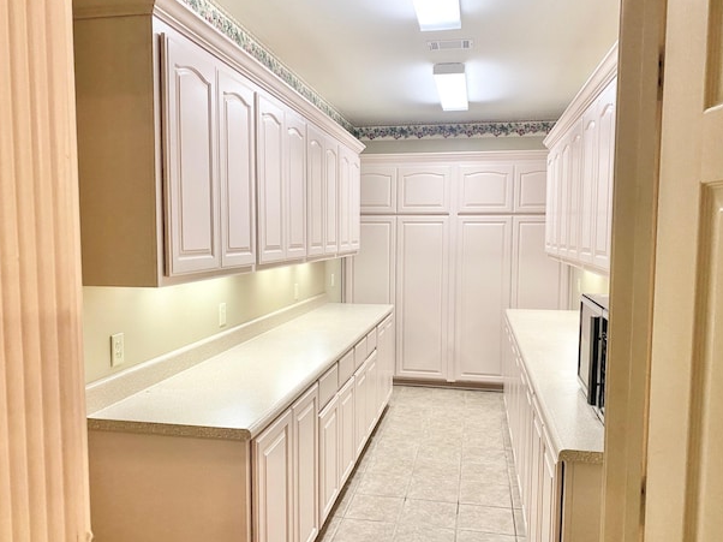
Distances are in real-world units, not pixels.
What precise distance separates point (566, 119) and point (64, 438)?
10.8 feet

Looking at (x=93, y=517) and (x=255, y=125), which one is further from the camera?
(x=255, y=125)

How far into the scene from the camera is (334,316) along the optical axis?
3986 mm

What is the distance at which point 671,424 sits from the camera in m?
0.79

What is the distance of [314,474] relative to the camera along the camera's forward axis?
2393 millimetres

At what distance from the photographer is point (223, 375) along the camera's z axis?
232 centimetres

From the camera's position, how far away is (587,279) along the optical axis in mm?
4221

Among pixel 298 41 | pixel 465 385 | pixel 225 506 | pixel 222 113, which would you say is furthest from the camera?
pixel 465 385

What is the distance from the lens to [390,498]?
305 centimetres

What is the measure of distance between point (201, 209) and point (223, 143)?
336mm

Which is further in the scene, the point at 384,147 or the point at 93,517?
the point at 384,147

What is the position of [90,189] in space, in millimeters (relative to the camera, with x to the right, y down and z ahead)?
(-943, -284, 1831)

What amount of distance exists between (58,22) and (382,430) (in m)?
3.83

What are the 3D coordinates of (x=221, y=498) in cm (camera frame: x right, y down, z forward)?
(-47, 76, 175)

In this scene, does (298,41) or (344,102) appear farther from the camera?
(344,102)

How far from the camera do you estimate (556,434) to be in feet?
5.76

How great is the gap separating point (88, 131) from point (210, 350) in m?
1.21

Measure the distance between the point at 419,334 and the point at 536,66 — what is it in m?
2.61

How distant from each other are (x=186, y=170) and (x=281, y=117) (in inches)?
38.9

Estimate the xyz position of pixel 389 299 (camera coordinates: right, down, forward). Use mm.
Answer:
(278, 283, 5145)

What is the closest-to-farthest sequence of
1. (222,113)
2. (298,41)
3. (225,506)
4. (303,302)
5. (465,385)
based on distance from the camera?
1. (225,506)
2. (222,113)
3. (298,41)
4. (303,302)
5. (465,385)

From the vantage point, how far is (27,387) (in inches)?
22.0

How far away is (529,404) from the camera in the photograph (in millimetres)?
2588
